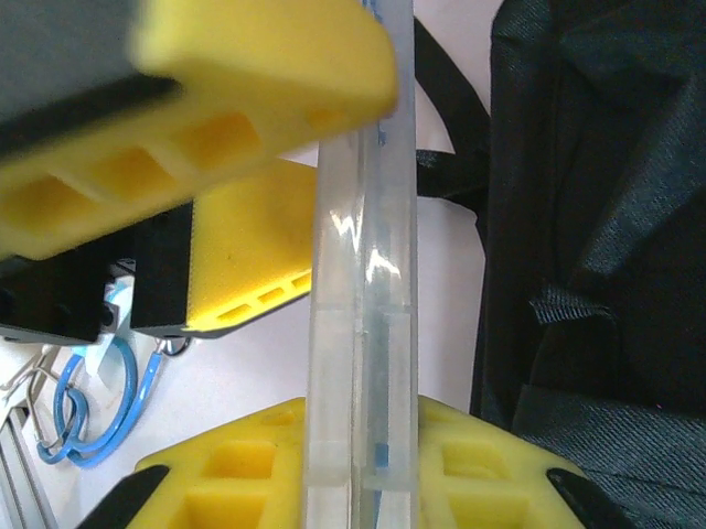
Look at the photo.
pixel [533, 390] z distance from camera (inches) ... 5.4
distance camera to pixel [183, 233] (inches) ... 5.0
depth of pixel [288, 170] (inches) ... 5.0
